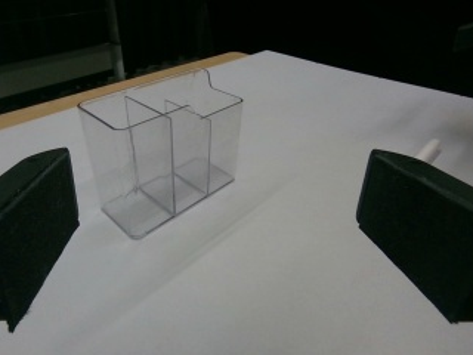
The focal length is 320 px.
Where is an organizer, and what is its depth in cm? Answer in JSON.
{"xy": [161, 127], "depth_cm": 22.6}
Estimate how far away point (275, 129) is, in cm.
42.5
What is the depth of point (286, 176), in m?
0.338
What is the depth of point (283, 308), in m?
0.216
